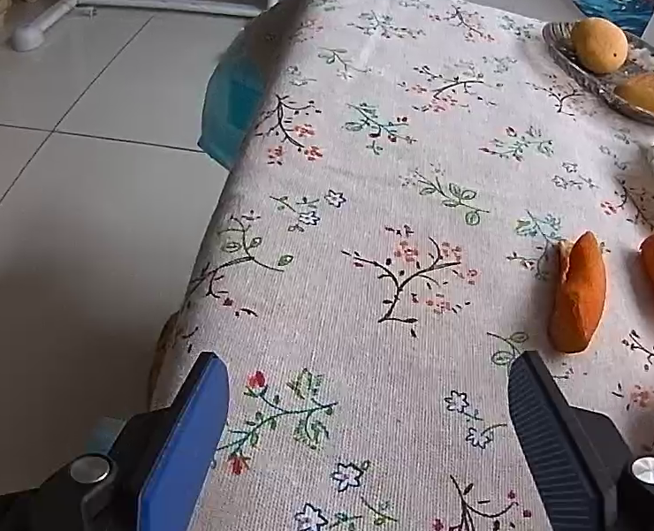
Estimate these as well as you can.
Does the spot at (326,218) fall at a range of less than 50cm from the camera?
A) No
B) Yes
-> B
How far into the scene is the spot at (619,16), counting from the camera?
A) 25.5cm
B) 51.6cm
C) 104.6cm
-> C
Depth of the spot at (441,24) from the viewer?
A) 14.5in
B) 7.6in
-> A
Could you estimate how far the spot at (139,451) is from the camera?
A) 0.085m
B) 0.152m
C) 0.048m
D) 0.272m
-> A
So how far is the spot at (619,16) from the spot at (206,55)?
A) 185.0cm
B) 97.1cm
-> B
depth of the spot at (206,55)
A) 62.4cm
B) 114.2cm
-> B
